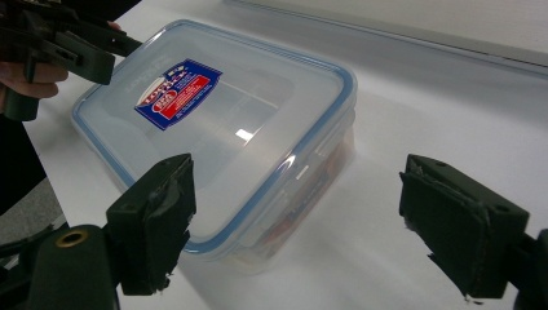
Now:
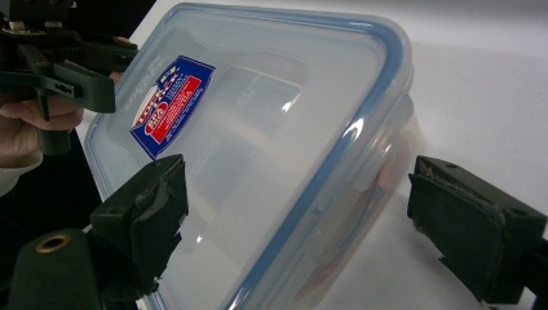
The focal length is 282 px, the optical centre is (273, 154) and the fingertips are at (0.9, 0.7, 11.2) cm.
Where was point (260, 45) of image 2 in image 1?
[259, 64]
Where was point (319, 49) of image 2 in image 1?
[302, 75]
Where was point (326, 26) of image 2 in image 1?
[307, 62]
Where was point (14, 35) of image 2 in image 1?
[24, 1]
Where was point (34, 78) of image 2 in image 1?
[34, 40]
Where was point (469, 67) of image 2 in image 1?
[387, 110]
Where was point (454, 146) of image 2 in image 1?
[373, 157]
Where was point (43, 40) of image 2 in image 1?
[47, 12]
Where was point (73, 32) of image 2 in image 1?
[72, 11]
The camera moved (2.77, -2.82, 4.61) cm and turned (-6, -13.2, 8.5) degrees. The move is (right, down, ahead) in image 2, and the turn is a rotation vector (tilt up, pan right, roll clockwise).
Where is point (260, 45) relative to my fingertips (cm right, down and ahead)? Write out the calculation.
Same point in image 1: (259, 64)
Lens distortion: small
With the camera's turn undone = (259, 64) rotated by (6, 13.2, -8.5) degrees = (309, 27)
Shift in x = 309 − 260 = 49 px
Pixels from centre = 309 − 273 = 36 px
Depth = (focal length × move right − pixels from centre × move ahead) / shift = (282 × 2.77 − 36 × 4.61) / 49 = (781.14 − 165.96) / 49 = 615.18 / 49 = 12.6 cm
Right of the camera = (x − centre x) × depth / focal length = (260 − 273) × 12.6 / 282 = -0.6 cm
Down from the camera = (y − centre y) × depth / focal length = (45 − 154) × 12.6 / 282 = -4.9 cm
Offset = (right, down, depth) − fingertips = (-0.6, -4.9, 12.6) − (0.9, 0.7, 11.2) = (-1.5, -5.6, 1.4) cm
Between the fingers? no
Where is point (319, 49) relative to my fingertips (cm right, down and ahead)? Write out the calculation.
Same point in image 1: (302, 75)
Lens distortion: small
With the camera's turn undone = (302, 75) rotated by (6, 13.2, -8.5) degrees = (357, 28)
Shift in x = 357 − 319 = 38 px
Pixels from centre = 357 − 273 = 84 px
Depth = (focal length × move right − pixels from centre × move ahead) / shift = (282 × 2.77 − 84 × 4.61) / 38 = (781.14 − 387.24) / 38 = 393.9 / 38 = 10.4 cm
Right of the camera = (x − centre x) × depth / focal length = (319 − 273) × 10.4 / 282 = 1.7 cm
Down from the camera = (y − centre y) × depth / focal length = (49 − 154) × 10.4 / 282 = -3.9 cm
Offset = (right, down, depth) − fingertips = (1.7, -3.9, 10.4) − (0.9, 0.7, 11.2) = (0.8, -4.6, -0.8) cm
Between the fingers? no
